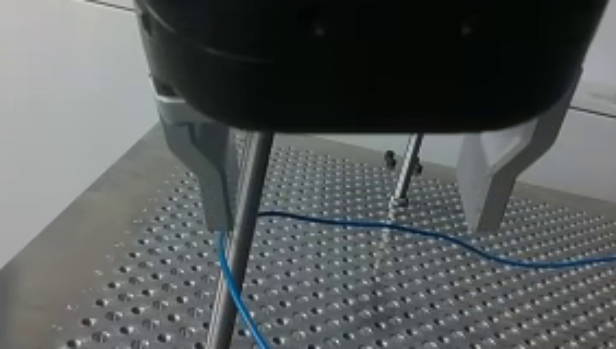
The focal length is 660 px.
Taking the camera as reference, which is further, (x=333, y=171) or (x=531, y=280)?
(x=333, y=171)

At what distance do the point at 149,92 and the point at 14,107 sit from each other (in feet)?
0.859

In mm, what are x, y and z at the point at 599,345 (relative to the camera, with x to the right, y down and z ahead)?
(195, 115, 446)

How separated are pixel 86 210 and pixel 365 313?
20.8cm

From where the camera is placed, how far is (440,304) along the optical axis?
1.478 feet

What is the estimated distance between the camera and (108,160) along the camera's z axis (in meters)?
1.290

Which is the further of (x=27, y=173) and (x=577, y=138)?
(x=27, y=173)

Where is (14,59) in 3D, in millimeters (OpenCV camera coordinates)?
(-540, -211, 1222)

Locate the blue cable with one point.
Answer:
(538, 265)

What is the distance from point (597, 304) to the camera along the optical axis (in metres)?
0.508

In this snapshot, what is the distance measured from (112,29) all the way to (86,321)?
0.940m

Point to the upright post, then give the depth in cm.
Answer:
(237,267), 29.1 cm

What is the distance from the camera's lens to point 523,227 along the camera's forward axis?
63.1 centimetres

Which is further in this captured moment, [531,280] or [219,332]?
[531,280]

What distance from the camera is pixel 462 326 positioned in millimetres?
431

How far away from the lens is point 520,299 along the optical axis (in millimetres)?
485

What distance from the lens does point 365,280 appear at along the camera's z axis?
0.461 meters

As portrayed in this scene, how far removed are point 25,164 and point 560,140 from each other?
3.343 ft

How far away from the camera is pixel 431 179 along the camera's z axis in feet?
2.336
